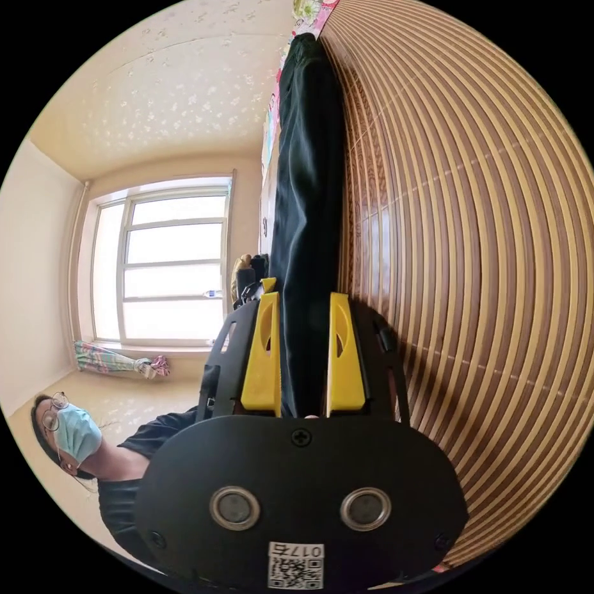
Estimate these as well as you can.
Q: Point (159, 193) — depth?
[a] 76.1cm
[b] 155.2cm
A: b
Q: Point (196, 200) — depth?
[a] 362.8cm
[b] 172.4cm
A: b
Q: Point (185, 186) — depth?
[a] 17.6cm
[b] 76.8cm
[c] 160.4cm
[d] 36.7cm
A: c
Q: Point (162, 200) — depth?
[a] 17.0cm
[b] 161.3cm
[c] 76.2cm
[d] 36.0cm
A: b
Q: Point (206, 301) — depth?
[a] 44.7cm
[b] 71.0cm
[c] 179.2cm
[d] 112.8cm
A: c
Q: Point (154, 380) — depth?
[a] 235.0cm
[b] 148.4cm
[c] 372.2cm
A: b
